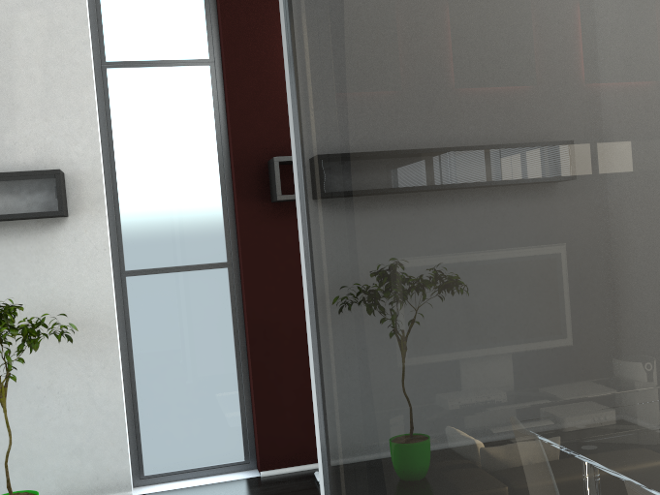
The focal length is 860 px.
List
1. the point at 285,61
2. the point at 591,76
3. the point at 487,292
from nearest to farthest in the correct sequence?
the point at 591,76 → the point at 487,292 → the point at 285,61

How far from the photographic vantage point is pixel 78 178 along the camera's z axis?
6031mm

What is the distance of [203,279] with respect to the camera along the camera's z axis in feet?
21.0

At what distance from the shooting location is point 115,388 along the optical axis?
6.08 metres

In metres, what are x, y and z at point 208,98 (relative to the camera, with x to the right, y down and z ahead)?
(-0.89, -1.10, 6.42)

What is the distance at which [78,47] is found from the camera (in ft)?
19.8

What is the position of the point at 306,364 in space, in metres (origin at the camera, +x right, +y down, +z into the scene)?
(-0.17, 0.87, 6.35)

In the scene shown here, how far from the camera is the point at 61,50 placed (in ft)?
19.7

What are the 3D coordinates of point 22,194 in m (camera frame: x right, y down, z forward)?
(-1.97, -0.34, 5.67)

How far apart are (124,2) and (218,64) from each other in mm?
779

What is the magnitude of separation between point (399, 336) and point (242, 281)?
5.10 m

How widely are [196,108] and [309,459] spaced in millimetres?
2725

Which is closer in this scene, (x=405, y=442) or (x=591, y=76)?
(x=591, y=76)

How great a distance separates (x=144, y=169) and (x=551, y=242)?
580 cm

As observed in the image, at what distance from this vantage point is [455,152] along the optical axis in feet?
3.22

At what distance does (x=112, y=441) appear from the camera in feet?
19.9

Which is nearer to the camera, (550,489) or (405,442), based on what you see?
(550,489)

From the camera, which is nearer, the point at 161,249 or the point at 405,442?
the point at 405,442

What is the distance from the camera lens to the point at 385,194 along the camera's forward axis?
1.29 metres

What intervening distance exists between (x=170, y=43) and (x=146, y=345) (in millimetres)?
2207

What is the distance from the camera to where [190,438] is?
21.0 ft

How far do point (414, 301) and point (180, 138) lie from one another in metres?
5.40

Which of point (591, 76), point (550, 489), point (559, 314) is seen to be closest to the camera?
point (591, 76)
